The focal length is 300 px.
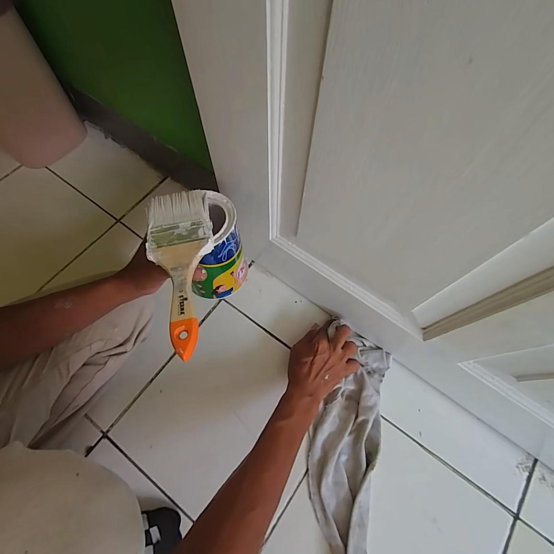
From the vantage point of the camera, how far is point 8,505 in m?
0.131

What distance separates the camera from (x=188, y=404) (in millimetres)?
524

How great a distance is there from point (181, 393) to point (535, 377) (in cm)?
51.0

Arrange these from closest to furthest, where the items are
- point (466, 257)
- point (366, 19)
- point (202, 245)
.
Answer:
point (366, 19), point (466, 257), point (202, 245)

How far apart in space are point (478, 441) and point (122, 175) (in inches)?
35.31

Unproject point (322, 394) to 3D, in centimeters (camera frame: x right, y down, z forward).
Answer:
(7.3, 18.7, 47.1)

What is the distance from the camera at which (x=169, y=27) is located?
20.28 inches

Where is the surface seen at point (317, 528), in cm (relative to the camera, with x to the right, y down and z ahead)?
(6.2, 39.0, 45.9)

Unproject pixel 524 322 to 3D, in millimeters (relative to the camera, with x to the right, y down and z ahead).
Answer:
(228, 42, 272)

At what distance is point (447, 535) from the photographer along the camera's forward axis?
0.447m

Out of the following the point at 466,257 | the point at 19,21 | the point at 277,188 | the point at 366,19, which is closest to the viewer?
the point at 366,19

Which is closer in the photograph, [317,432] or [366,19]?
[366,19]

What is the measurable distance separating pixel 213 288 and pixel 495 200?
333 millimetres

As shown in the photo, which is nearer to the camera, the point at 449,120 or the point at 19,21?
the point at 449,120

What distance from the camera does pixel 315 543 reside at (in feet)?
1.473

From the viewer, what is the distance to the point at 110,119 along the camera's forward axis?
758 mm

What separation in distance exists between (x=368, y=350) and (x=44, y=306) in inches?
19.32

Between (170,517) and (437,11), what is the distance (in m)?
0.617

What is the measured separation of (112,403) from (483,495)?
2.039ft

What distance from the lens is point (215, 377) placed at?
1.786 ft

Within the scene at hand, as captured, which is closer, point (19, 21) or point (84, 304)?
point (84, 304)

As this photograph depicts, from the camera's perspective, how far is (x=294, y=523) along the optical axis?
46.7 cm

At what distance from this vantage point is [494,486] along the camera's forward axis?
0.474 metres
